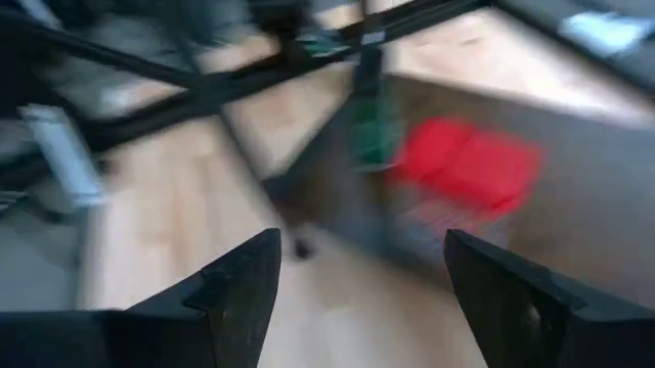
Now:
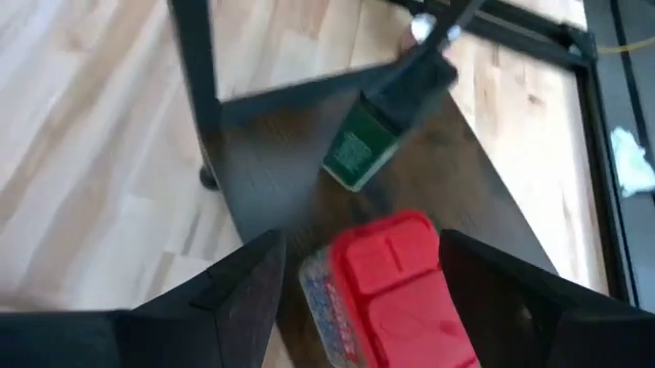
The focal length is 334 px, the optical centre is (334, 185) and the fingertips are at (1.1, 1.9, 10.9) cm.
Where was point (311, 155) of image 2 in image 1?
[346, 171]
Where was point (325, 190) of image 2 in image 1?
[373, 181]
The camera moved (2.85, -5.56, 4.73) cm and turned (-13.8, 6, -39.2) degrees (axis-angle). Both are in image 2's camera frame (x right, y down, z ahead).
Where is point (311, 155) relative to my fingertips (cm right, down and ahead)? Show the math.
In image 1: (346, 171)
Lens distortion: small
Corrected for the turn = (346, 171) rotated by (13.8, -6, 39.2) degrees = (347, 94)
Disparity in y = 94 - 155 = -61 px
Pixels from centre = 94 - 185 = -91 px
Depth = (focal length × move down - pixels from centre × move ahead) / disparity = (334 × (-5.56) - (-91) × 4.73) / (-61) = (-1857.04 - (-430.43)) / (-61) = -1426.61 / (-61) = 23.4 cm
Right of the camera = (x - centre x) × depth / focal length = (311 - 334) × 23.4 / 334 = -1.6 cm
Down from the camera = (y - centre y) × depth / focal length = (155 - 185) × 23.4 / 334 = -2.1 cm
Offset = (right, down, depth) - fingertips = (-1.6, -2.1, 23.4) - (1.1, 1.9, 10.9) = (-2.7, -4.0, 12.5) cm
Between the fingers? no
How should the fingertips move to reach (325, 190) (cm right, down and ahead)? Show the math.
In image 1: (373, 181)
Lens distortion: small
Corrected for the turn = (373, 181) rotated by (13.8, -6, 39.2) degrees = (361, 120)
Disparity in y = 120 - 190 = -70 px
Pixels from centre = 120 - 185 = -65 px
Depth = (focal length × move down - pixels from centre × move ahead) / disparity = (334 × (-5.56) - (-65) × 4.73) / (-70) = (-1857.04 - (-307.45)) / (-70) = -1549.59 / (-70) = 22.1 cm
Right of the camera = (x - centre x) × depth / focal length = (325 - 334) × 22.1 / 334 = -0.6 cm
Down from the camera = (y - centre y) × depth / focal length = (190 - 185) × 22.1 / 334 = 0.3 cm
Offset = (right, down, depth) - fingertips = (-0.6, 0.3, 22.1) - (1.1, 1.9, 10.9) = (-1.7, -1.6, 11.2) cm
Between the fingers? no
